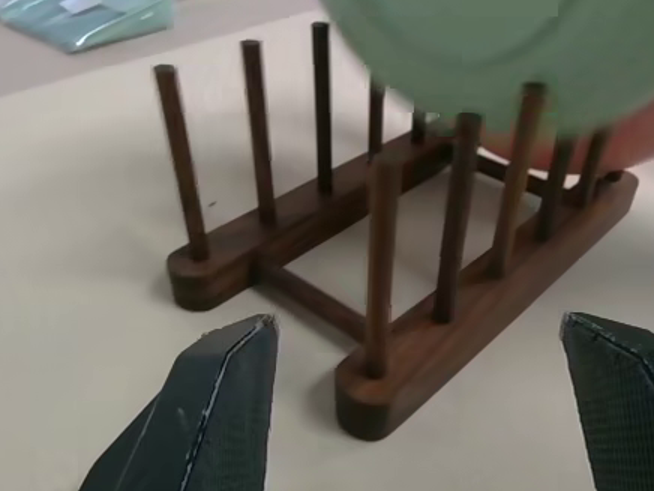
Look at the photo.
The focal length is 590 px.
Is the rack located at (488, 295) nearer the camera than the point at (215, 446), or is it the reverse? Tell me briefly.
Looks like the point at (215, 446).
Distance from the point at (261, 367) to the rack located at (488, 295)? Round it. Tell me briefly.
Close to 15 centimetres.
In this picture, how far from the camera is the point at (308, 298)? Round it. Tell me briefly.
23 centimetres.
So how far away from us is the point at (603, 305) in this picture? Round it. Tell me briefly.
24 centimetres from the camera.
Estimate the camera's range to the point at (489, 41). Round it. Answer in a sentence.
I'd estimate 20 centimetres.
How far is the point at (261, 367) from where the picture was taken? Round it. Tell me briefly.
9 centimetres or so.
